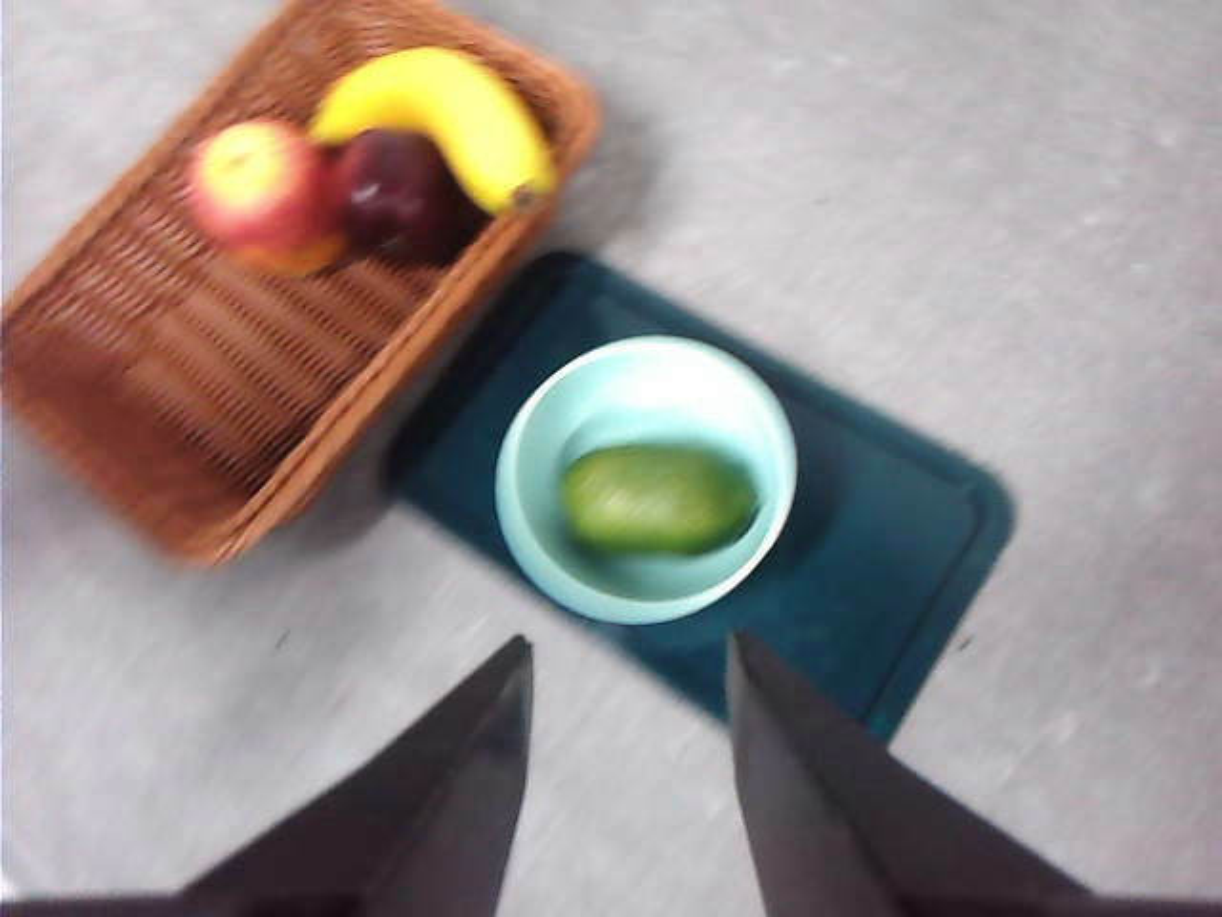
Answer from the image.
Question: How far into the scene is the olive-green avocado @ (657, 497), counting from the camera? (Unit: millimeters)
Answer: about 352mm

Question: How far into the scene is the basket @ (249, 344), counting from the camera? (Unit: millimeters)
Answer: about 452mm

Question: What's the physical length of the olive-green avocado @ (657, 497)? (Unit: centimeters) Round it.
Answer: about 8cm

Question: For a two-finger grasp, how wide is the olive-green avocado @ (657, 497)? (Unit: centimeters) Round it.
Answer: about 5cm

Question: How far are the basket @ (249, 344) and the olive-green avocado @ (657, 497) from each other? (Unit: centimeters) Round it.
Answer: about 24cm

